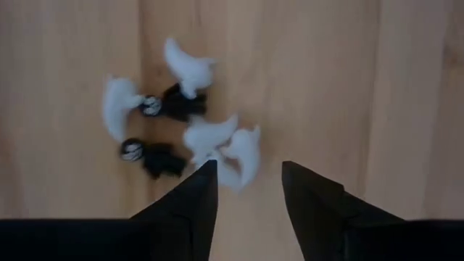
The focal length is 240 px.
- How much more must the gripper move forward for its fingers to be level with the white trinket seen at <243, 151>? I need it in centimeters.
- 2.5 centimeters.
